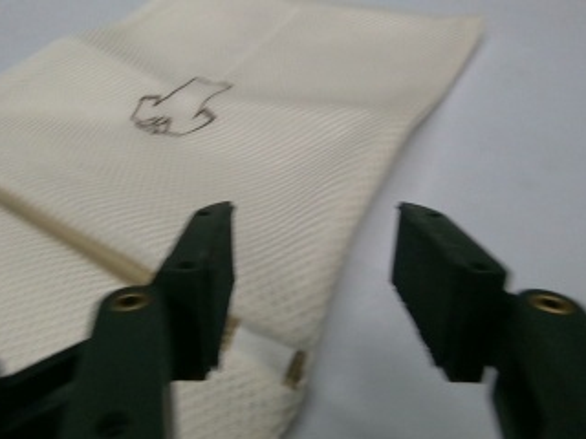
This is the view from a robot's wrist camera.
Which is more close to camera, the spot at pixel (378, 264) or the spot at pixel (497, 150)? The spot at pixel (378, 264)
Give the 3D distance separating the pouch at (169, 183) and the spot at pixel (511, 171). ~19.0 cm
Based on this photo, what's the distance between the spot at pixel (372, 275) and the spot at pixel (308, 50)? ~20.9 cm
Between the spot at pixel (141, 103) and the pouch at (169, 183), what's closest to the camera? The pouch at (169, 183)
